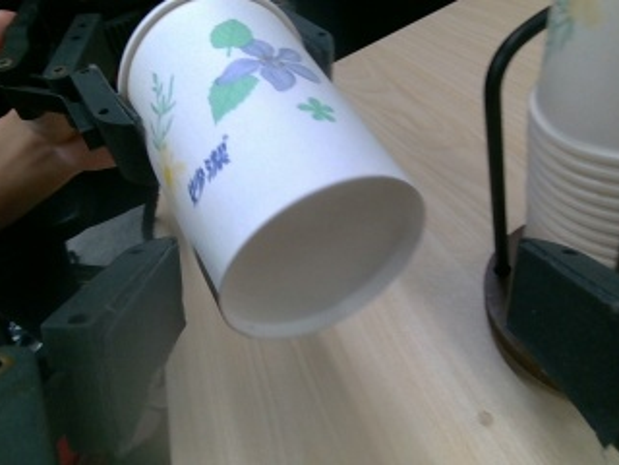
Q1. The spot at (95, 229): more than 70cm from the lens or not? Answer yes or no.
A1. Yes

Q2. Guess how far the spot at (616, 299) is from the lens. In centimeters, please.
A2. 6.9cm

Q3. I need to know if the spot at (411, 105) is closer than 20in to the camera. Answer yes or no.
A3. Yes

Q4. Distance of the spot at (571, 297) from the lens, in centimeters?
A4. 7.6cm

